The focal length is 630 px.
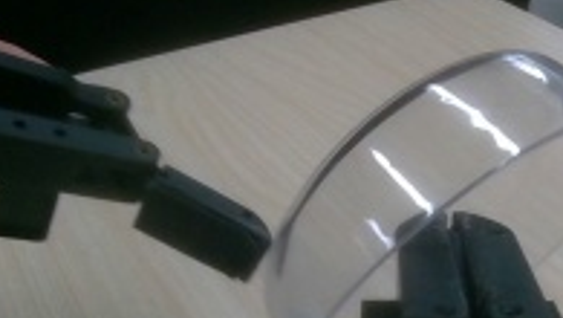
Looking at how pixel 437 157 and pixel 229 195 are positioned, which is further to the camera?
pixel 229 195

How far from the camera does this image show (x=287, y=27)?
54.1 centimetres

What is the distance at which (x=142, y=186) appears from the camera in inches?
7.69

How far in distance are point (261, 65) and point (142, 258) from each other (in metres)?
0.210

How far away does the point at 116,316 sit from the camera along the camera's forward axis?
0.972 feet

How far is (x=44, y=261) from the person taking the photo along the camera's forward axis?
0.330 metres

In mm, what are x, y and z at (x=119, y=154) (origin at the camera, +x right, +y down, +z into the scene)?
(-45, -1, 191)

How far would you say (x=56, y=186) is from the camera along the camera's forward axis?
0.631 feet

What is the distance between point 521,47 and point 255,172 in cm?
26.1

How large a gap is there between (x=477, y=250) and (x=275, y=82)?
38.7 centimetres

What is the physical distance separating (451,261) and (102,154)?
0.417 feet

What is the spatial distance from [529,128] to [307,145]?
0.305m

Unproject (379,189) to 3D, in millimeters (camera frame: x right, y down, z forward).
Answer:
(16, 5, 100)

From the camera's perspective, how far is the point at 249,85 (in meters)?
0.466

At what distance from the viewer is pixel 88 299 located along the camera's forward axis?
307 mm

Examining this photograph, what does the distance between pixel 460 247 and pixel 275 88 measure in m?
0.374

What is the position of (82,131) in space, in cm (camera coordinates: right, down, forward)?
(-5.6, -0.7, 19.5)

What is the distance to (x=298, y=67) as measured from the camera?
485 millimetres

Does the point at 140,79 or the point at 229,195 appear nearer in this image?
the point at 229,195

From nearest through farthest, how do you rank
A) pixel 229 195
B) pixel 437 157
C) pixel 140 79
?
pixel 437 157 → pixel 229 195 → pixel 140 79

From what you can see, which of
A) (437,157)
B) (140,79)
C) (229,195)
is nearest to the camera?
(437,157)

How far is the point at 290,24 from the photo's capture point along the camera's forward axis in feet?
1.786
